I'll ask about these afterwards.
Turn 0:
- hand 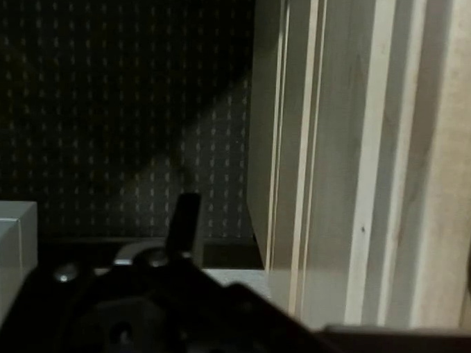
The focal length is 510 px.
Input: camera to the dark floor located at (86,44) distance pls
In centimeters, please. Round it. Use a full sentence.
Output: In camera coordinates, the dark floor located at (86,44) has a depth of 82 cm.
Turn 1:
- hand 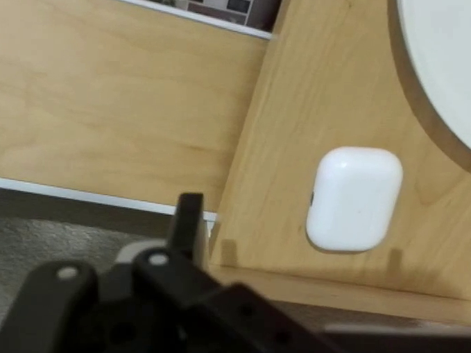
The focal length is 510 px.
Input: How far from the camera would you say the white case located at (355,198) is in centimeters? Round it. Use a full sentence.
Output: The camera is separated from the white case located at (355,198) by 25 cm.
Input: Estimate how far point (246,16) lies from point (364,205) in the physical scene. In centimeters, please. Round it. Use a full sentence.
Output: The vector from point (364,205) to point (246,16) has a length of 11 cm.
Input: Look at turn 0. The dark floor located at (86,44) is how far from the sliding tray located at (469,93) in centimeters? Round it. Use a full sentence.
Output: The Euclidean distance from the sliding tray located at (469,93) to the dark floor located at (86,44) measures 75 cm.
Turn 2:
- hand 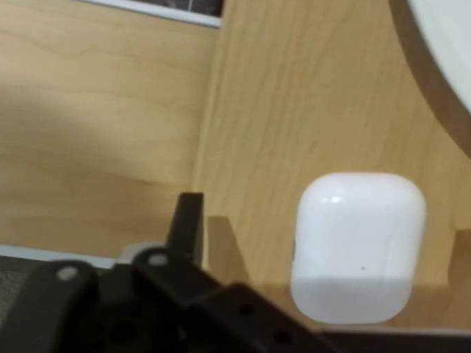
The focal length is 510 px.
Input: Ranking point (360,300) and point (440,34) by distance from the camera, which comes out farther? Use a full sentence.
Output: Of point (360,300) and point (440,34), the more remote from the camera is point (360,300).
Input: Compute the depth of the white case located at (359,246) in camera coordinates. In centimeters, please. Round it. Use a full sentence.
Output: The z-distance from the camera to the white case located at (359,246) is 17 cm.
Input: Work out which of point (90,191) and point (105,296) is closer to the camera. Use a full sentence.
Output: Of point (90,191) and point (105,296), the shallower in depth is point (105,296).
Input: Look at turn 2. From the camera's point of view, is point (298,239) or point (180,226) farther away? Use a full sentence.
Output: Of the two, point (180,226) and point (298,239), the farther is point (298,239).
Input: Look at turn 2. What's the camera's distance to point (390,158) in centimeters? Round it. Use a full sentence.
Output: The scene depth at point (390,158) is 18 cm.
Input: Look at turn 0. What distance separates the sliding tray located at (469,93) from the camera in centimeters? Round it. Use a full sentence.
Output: Measured from the camera, the sliding tray located at (469,93) is 15 cm away.
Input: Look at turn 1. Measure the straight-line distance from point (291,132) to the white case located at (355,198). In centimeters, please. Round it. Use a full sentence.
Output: A straight line from point (291,132) to the white case located at (355,198) would be 5 cm long.
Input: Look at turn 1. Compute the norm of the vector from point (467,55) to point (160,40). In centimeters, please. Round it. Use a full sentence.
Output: The distance from point (467,55) to point (160,40) is 15 cm.
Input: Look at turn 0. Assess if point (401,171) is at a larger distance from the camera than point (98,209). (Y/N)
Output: N.
